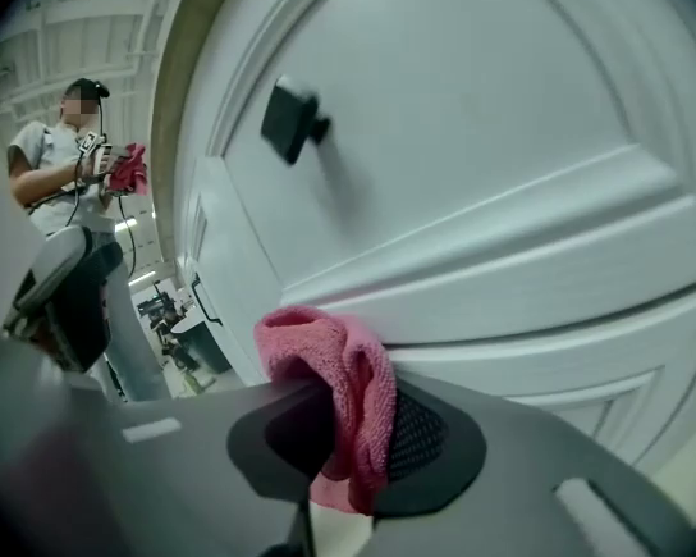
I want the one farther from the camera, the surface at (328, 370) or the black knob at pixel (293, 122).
the surface at (328, 370)
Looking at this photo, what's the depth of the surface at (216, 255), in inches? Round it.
9 inches
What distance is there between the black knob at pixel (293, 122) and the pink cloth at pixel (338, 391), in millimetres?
116 millimetres
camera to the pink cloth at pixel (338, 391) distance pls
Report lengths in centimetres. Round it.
8 centimetres
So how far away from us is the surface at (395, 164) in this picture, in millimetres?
64 millimetres
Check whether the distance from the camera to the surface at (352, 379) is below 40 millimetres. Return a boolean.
false
